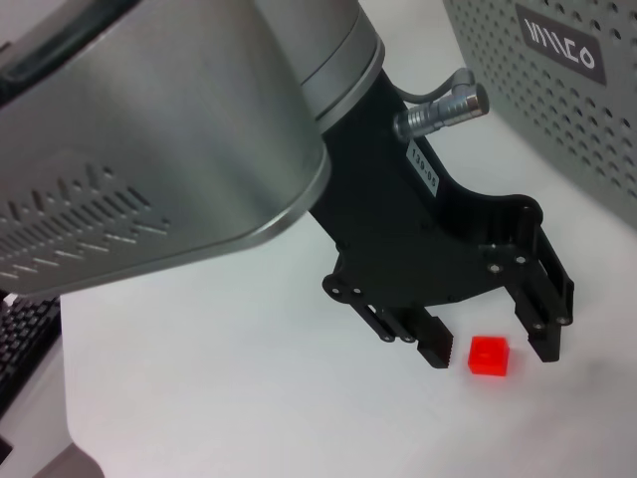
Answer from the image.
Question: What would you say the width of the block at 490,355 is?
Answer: around 0.7in

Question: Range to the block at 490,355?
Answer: around 11.0in

